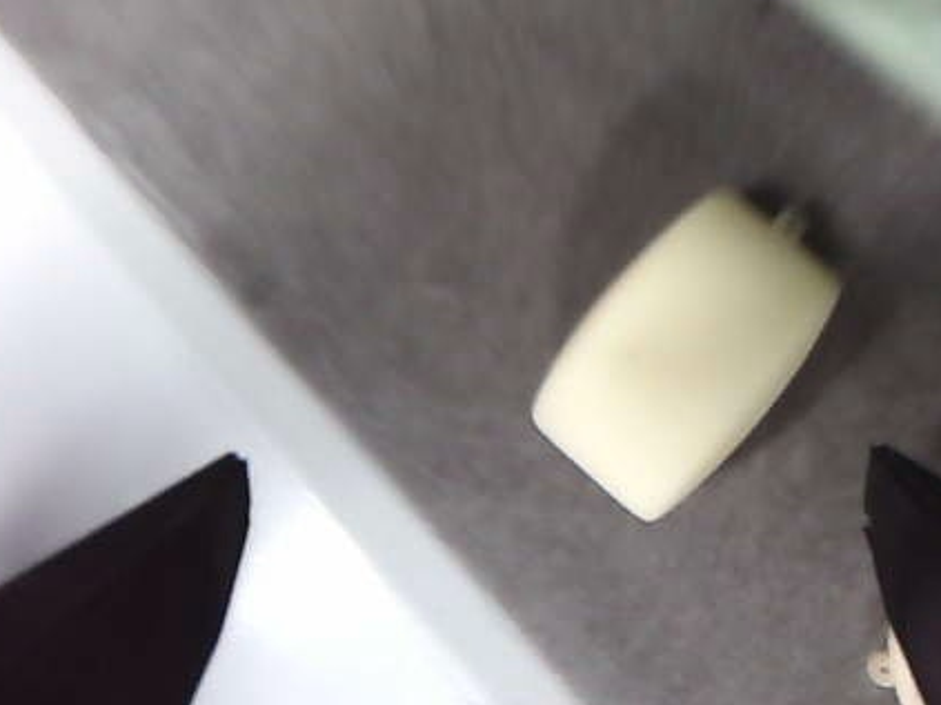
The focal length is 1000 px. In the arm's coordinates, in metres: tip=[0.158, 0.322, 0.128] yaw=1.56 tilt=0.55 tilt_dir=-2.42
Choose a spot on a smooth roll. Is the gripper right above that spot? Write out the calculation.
Smooth roll: at (688, 354)
Spot straight below the gripper: (683, 423)
Error right in the image ≈ 0.001 m
Error up in the image ≈ 0.012 m
Image right, in the arm's axes = (cos(yaw), sin(yaw)) = (cos(1.56), sin(1.56)) = (0.011, 1.000)
Image up, in the arm's axes = (-sin(yaw), cos(yaw)) = (-1.000, 0.011)
Move = error right × image right + error up × image up = 0.001 × (0.011, 1.000) + 0.012 × (-1.000, 0.011) = (-0.012, 0.001) m
Goal = tip + move = (0.158, 0.322) + (-0.012, 0.001) = (0.146, 0.323) m
Length of the move = √((-0.012)² + 0.001²) = 0.012 m
Lined up (within 0.02 m)? 0.012 < 0.02, so yes
